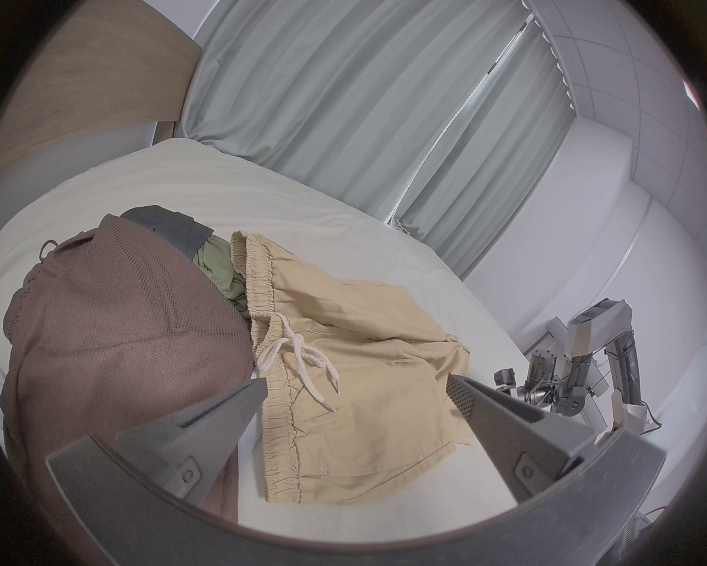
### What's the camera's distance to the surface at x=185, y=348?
The camera is 0.124 m from the surface at x=185, y=348.

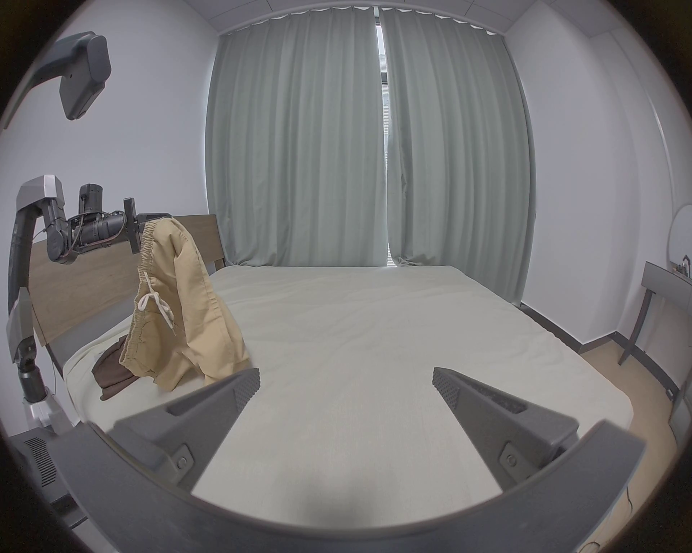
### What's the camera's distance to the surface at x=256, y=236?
The camera is 1.441 m from the surface at x=256, y=236.

